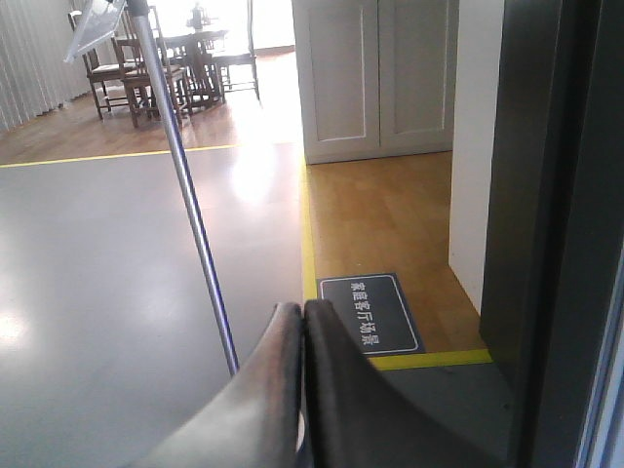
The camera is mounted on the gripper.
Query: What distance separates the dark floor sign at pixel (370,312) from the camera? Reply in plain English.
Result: Depth: 1.63m.
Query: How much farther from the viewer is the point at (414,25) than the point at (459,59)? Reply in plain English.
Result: Estimated 1.17m.
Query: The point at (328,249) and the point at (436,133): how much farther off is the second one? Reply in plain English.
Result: I'd say 0.89m.
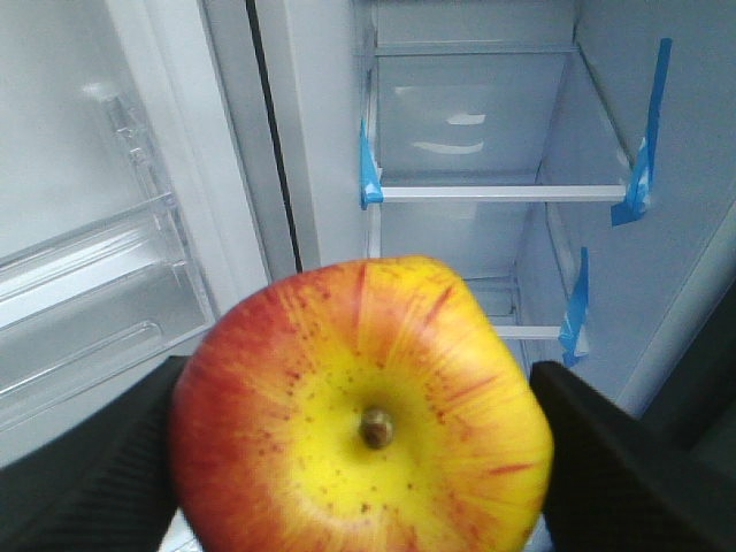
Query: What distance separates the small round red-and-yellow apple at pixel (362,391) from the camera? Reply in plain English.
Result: Depth: 0.09m.
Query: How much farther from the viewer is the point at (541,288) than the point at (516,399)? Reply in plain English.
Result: Estimated 0.86m.
